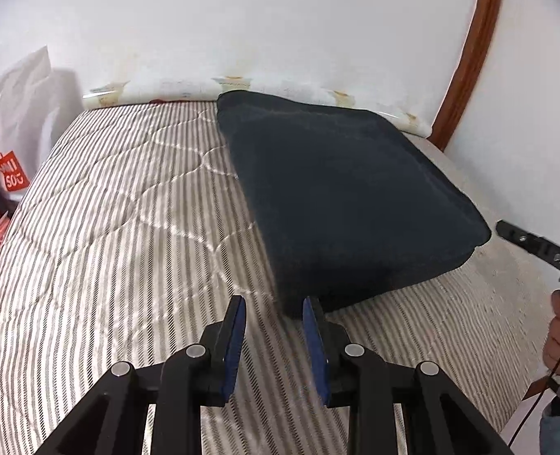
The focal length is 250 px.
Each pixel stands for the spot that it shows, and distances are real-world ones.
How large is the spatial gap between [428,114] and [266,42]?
22.03 inches

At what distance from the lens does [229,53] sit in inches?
16.40

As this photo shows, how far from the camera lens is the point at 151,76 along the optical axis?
39.6cm

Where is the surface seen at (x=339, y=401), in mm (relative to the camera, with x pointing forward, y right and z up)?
(63, 19, -54)

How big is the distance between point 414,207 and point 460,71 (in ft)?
2.520

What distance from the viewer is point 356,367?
68 mm

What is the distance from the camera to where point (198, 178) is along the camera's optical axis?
274mm

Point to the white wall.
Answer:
[278,16]

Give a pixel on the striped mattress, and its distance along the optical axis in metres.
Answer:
[114,221], 0.206 metres

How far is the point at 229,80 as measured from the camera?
43.1 cm

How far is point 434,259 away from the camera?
183mm

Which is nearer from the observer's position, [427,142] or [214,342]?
[214,342]

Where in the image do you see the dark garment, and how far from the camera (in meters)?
[344, 196], 0.194 meters

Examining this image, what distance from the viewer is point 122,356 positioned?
130 mm

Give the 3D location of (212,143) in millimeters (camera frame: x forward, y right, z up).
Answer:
(335, -95, 120)

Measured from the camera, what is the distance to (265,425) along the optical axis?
122mm

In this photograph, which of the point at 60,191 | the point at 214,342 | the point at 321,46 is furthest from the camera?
the point at 321,46

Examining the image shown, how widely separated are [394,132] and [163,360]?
1.231 feet

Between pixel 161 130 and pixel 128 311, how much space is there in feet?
0.956

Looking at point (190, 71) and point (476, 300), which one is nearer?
point (476, 300)
